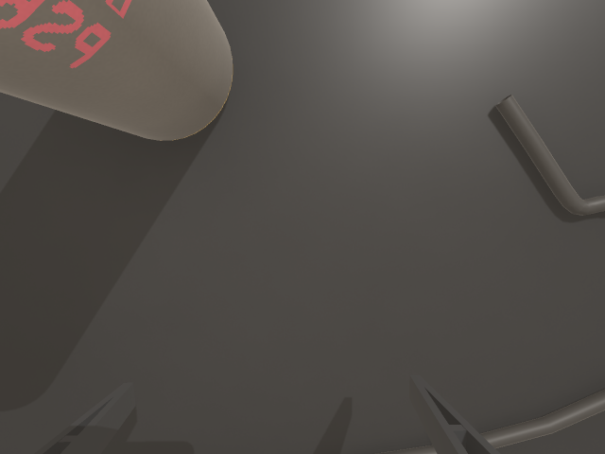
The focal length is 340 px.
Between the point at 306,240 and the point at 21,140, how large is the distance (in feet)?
0.393

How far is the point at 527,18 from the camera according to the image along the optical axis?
0.123 m

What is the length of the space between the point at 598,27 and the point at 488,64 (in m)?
0.041

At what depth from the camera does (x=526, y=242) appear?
0.132 metres

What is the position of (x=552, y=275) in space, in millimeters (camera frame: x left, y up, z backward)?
(-99, -19, -133)

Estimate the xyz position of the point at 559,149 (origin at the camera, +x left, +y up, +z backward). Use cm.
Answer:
(-9.8, 2.9, -12.8)

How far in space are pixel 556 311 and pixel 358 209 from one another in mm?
90

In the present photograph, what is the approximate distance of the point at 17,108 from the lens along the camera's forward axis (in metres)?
0.131

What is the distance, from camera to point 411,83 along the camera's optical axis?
4.98 inches

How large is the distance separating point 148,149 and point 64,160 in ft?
0.112

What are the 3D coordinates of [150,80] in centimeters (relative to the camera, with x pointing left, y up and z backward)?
(3.6, 3.4, -7.9)

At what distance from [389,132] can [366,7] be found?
0.047m

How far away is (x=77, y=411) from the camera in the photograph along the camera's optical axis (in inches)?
5.69

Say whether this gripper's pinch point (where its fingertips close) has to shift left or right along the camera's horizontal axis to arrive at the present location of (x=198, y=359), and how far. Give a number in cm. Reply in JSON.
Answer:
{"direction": "left", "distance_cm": 3.5}

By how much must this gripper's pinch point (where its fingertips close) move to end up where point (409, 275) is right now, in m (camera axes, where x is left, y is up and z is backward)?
(-0.052, 0.031, -0.032)

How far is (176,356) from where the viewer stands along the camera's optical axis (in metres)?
0.141

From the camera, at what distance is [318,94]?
128mm

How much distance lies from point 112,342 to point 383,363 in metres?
0.114

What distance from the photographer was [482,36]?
0.124 m

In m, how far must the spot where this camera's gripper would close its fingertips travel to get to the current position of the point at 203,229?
0.066

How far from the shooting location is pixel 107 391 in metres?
0.143
